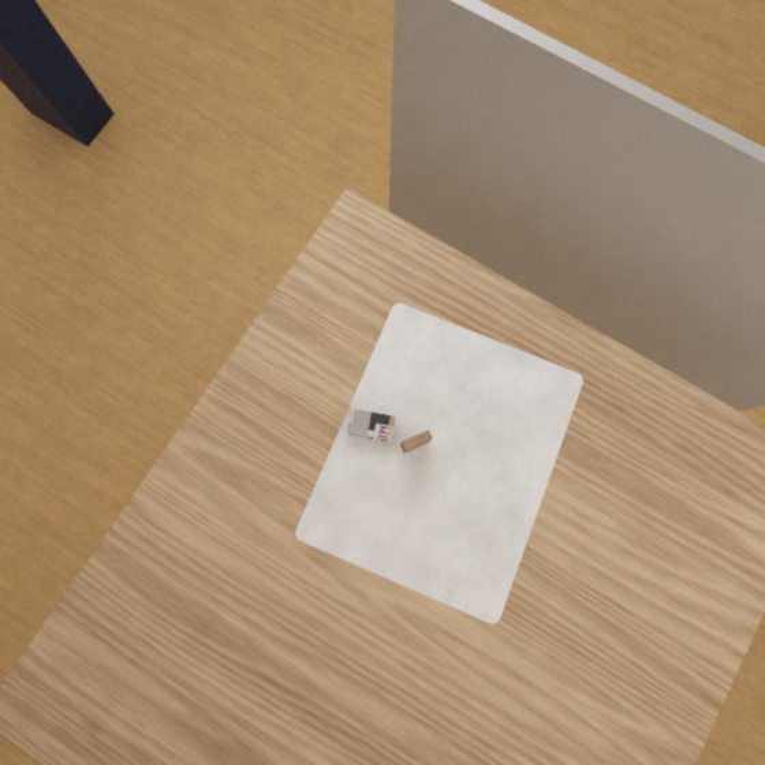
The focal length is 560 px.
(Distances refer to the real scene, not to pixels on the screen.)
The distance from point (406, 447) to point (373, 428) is 7.8 cm.
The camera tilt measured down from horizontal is 79°.
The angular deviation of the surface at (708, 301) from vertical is 0°.
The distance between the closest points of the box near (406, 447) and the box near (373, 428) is 1.5 cm.
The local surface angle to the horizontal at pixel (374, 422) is 0°.
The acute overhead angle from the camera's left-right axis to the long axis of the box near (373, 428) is 10°.
